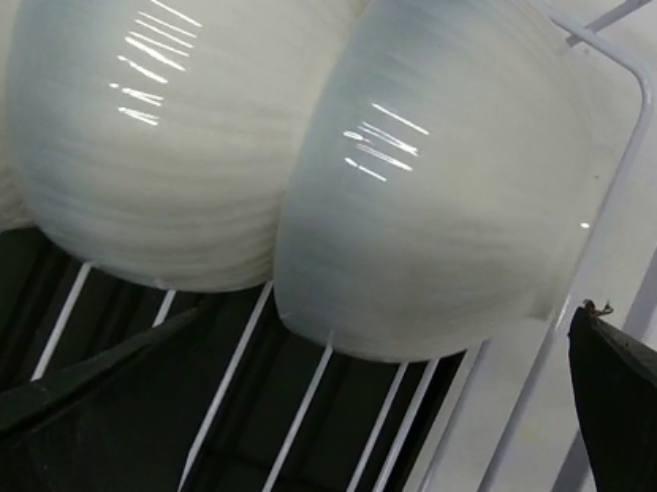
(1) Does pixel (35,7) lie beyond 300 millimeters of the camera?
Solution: No.
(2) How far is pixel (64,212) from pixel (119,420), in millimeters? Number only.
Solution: 51
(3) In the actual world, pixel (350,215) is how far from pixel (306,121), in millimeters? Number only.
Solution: 23
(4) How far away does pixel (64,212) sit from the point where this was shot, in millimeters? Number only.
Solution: 139
